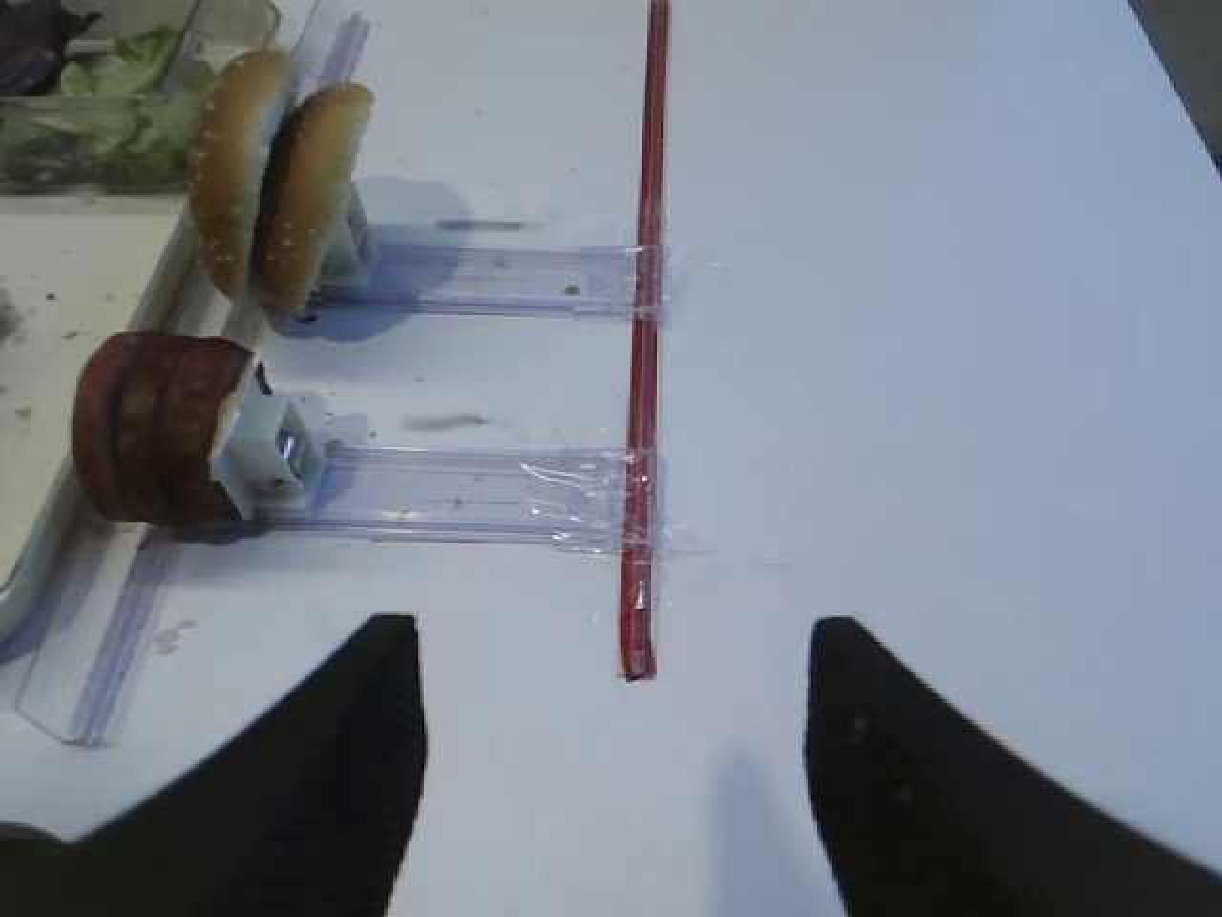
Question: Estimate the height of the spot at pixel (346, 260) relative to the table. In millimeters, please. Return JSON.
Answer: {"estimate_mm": 21}

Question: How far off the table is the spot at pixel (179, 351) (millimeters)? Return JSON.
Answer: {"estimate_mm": 59}

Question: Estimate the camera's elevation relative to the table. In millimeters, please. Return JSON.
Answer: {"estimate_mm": 288}

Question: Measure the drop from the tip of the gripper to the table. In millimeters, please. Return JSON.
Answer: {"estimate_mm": 172}

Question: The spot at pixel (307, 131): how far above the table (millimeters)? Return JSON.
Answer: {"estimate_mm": 84}

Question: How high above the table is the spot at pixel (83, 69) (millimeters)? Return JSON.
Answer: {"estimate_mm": 29}

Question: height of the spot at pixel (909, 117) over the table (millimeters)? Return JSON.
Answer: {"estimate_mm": 0}

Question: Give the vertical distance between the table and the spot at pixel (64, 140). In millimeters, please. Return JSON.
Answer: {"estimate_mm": 21}

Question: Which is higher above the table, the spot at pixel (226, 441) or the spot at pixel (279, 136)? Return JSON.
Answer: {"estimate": "spot at pixel (279, 136)"}

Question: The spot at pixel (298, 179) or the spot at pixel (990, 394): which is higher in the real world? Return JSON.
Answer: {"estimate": "spot at pixel (298, 179)"}

